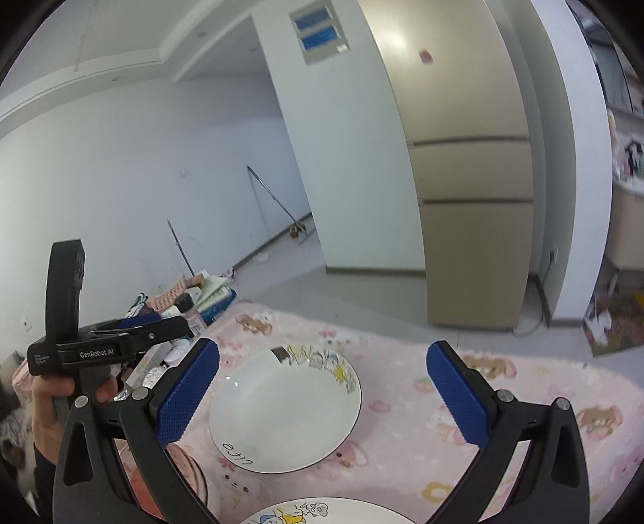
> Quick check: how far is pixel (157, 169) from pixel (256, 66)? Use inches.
Straight-line distance, pixel (157, 169) to pixel (256, 66): 74.9 inches.
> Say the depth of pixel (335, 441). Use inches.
The z-distance from the camera to pixel (335, 441) is 8.6 inches.
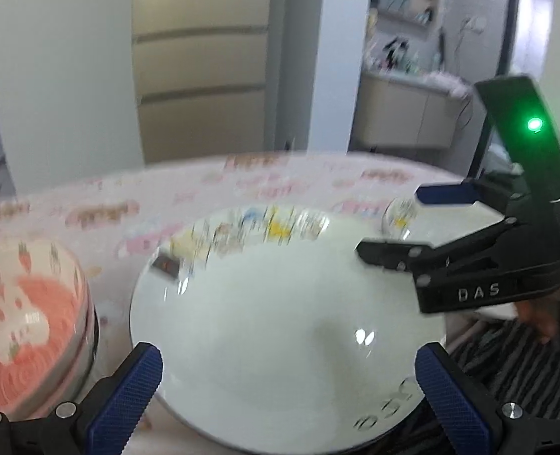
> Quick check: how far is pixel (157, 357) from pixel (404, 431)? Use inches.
Straight-line distance, pixel (157, 357) to pixel (404, 431): 5.2 inches.
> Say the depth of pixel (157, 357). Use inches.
The z-distance from the camera to pixel (157, 357) is 3.9 inches.
